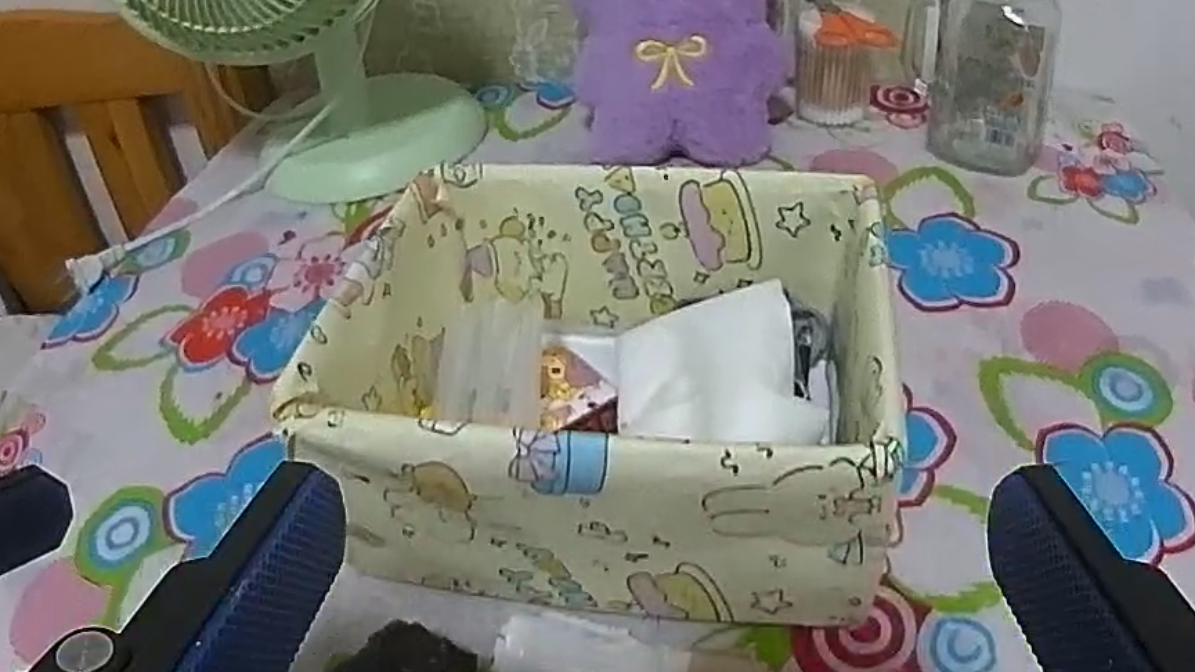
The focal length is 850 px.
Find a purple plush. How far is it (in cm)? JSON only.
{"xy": [671, 11], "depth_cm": 51.6}
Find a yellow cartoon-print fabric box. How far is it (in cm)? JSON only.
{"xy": [616, 509], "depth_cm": 23.8}
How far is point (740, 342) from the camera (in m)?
0.30
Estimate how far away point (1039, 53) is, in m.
0.48
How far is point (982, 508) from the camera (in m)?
0.31
